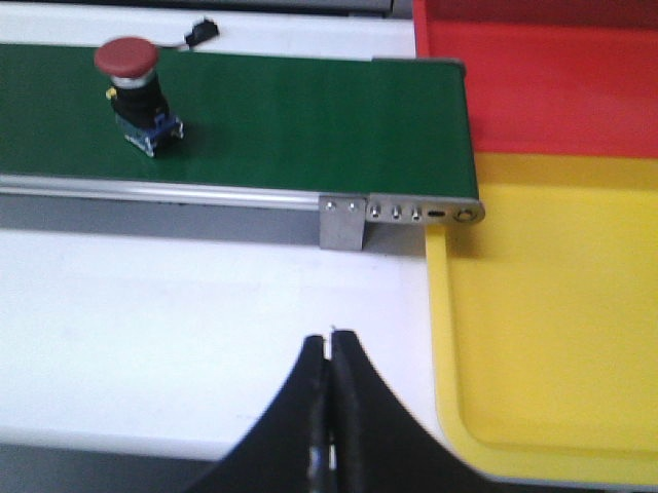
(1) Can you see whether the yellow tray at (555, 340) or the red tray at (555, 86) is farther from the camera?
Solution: the red tray
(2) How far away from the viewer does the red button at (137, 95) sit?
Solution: around 33.3 cm
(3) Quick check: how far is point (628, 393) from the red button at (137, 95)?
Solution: around 37.3 cm
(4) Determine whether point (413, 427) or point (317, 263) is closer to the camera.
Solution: point (413, 427)
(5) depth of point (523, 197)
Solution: around 42.6 cm
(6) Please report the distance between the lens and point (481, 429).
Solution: around 31.8 cm
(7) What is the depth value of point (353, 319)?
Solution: around 36.5 cm
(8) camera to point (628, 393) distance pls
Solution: around 33.0 cm
